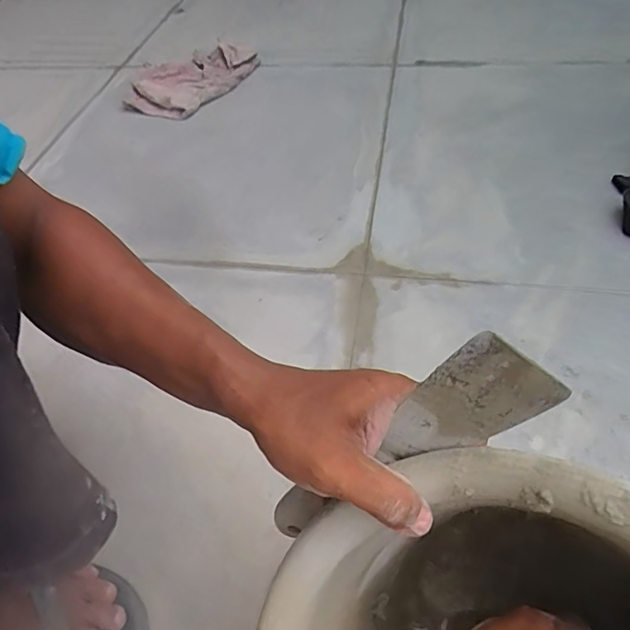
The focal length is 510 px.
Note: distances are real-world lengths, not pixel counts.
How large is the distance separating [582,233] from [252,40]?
83.9cm

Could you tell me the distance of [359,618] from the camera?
0.300 meters

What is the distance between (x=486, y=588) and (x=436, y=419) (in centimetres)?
20.2

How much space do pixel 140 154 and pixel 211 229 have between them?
239 mm

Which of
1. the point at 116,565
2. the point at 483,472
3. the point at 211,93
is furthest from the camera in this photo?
the point at 211,93

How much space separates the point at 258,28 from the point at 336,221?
0.690 metres

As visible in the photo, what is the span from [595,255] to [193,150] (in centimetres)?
62.7

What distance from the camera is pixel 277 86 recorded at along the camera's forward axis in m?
0.984

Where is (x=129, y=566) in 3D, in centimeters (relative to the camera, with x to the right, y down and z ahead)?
(-16.0, 21.6, 43.5)

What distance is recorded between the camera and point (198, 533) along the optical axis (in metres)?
0.452

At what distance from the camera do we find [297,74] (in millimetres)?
1009

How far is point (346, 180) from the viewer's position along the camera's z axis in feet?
2.519

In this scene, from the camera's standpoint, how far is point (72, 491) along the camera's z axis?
265 mm

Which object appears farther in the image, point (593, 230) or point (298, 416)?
point (593, 230)

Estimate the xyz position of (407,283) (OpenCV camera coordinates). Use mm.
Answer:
(112, -38, 613)

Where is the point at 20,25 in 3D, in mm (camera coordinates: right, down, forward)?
(-860, -846, 1476)

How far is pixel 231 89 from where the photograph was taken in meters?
0.974

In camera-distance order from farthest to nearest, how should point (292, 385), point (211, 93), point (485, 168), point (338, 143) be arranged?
1. point (211, 93)
2. point (338, 143)
3. point (485, 168)
4. point (292, 385)

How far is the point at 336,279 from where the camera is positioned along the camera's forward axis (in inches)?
24.61

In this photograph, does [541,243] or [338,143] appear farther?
[338,143]

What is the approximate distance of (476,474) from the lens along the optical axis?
0.226 metres

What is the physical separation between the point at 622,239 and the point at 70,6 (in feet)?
5.120

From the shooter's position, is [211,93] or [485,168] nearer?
[485,168]
